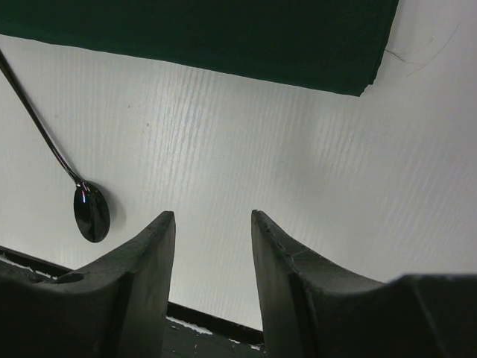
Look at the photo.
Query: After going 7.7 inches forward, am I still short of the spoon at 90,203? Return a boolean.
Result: False
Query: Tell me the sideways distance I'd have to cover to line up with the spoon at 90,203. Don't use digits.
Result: Left by four inches.
